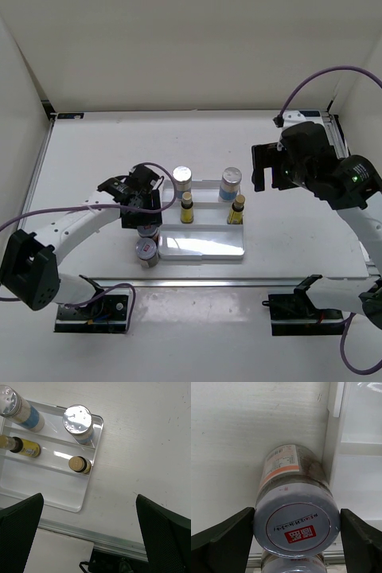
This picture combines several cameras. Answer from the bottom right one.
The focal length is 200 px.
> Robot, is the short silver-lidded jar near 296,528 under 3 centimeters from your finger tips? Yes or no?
yes
